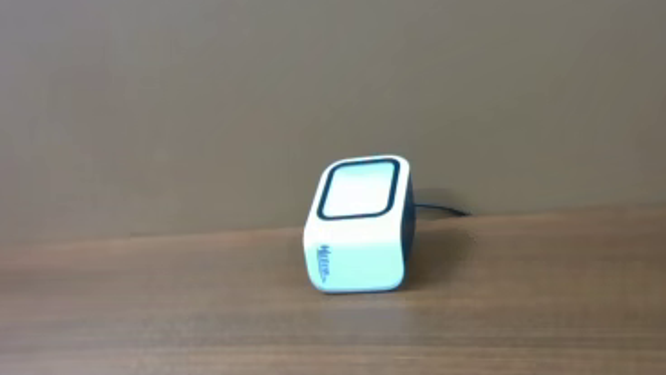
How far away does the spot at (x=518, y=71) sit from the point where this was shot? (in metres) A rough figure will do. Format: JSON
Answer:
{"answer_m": 0.56}
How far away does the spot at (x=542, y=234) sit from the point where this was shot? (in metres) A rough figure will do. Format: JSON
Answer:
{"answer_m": 0.56}
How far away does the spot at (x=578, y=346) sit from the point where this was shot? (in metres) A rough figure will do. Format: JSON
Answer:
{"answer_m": 0.39}
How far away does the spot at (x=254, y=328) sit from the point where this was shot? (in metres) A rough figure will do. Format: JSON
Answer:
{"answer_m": 0.51}
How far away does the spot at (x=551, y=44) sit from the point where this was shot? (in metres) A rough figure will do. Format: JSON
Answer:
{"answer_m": 0.54}
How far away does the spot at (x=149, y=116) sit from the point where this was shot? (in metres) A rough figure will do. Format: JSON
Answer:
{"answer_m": 0.71}
